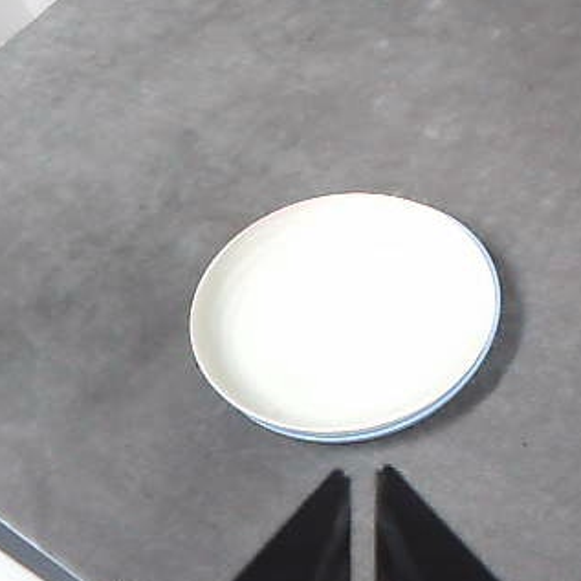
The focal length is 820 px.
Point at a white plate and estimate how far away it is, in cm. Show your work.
Pixel: (347, 314)
Opposite edges: (191, 317), (497, 317)
Apparent size = 497 - 191 = 306 px
Actual size ~ 20.9 cm
Depth = focal length * actual size / apparent size = 820 * 20.9 / 306 = 56.0 cm
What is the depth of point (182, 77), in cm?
78.1
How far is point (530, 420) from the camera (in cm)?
49.6
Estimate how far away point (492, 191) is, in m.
0.616
